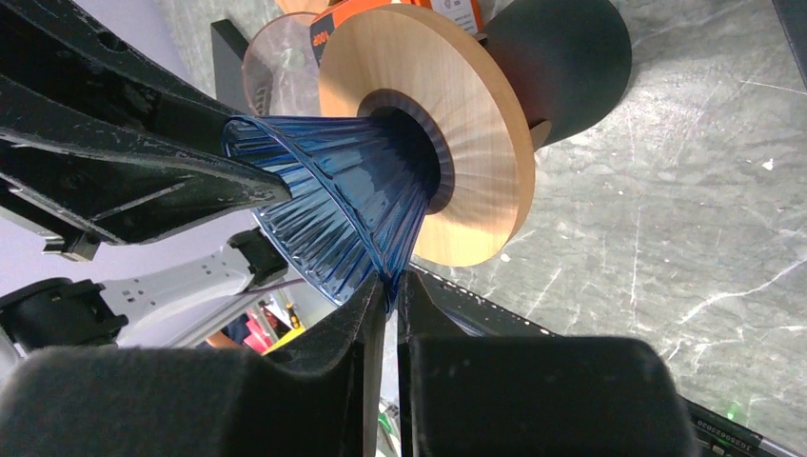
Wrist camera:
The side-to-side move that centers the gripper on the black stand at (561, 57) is 8.1 centimetres to the right.
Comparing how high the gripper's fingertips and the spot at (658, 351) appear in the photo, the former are higher.
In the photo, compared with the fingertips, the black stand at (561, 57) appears higher.
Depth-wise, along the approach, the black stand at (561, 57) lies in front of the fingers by 11.5 centimetres.
